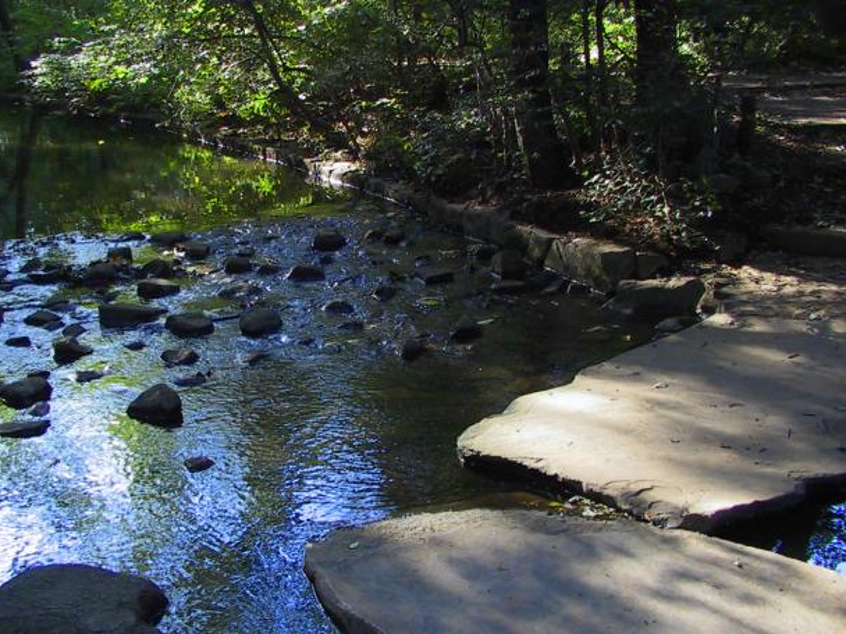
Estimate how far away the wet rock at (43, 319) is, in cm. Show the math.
Endpoints: (26, 316), (63, 323)
Actual span ≈ 27.8 cm
Span in the image = √((63 − 26)² + (323 − 316)²) = 38 px
Focal length ≈ 930 px
Distance = focal length × actual span / span in the image = 930 × 27.8 / 38 = 680.4 cm
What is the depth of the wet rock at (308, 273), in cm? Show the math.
Endpoints: (287, 275), (325, 275)
Actual span ≈ 32.5 cm
Span in the image = 325 − 287 = 38 px
Distance = focal length × actual span / span in the image = 930 × 32.5 / 38 = 795.4 cm
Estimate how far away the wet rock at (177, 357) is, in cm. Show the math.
Endpoints: (160, 357), (199, 355)
Actual span ≈ 25.3 cm
Span in the image = √((199 − 160)² + (357 − 355)²) = 39 px
Distance = focal length × actual span / span in the image = 930 × 25.3 / 39 = 603.3 cm
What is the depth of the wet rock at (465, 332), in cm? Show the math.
Endpoints: (450, 336), (484, 331)
Actual span ≈ 23.3 cm
Span in the image = √((484 − 450)² + (336 − 331)²) = 34 px
Distance = focal length × actual span / span in the image = 930 × 23.3 / 34 = 637.3 cm
